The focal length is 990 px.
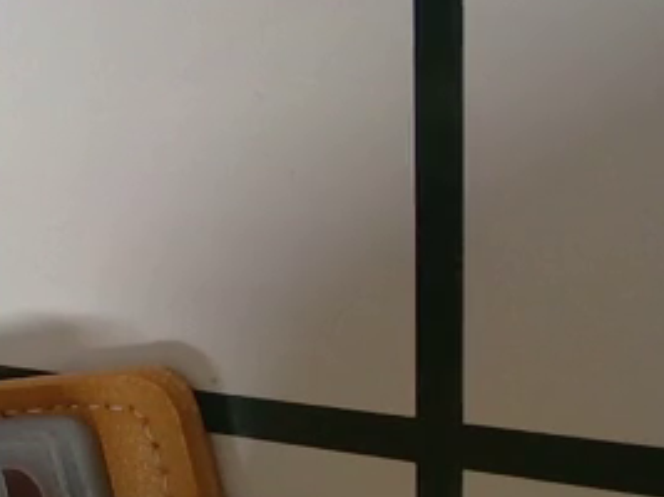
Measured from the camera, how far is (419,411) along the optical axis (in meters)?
0.08

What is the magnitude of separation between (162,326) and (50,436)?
0.048 ft

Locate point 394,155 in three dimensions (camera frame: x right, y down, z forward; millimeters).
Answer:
(5, -8, 81)

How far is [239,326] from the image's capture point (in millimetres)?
89

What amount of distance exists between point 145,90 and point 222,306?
21mm

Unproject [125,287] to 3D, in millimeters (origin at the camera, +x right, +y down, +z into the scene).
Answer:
(-20, 4, 93)

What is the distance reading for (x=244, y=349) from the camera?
0.09 m

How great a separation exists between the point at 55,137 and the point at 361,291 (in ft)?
0.11

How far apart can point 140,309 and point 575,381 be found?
0.04 meters

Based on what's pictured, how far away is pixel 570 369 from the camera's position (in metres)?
0.08

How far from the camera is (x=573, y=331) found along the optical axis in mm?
78

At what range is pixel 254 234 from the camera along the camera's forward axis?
3.41 inches

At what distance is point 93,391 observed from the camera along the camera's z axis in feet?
0.30

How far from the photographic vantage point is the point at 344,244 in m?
0.08

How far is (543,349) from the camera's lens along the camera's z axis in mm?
79

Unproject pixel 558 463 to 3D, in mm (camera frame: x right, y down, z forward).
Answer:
(18, 17, 80)

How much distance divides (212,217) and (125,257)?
0.034ft

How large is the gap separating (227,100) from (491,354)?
31 mm
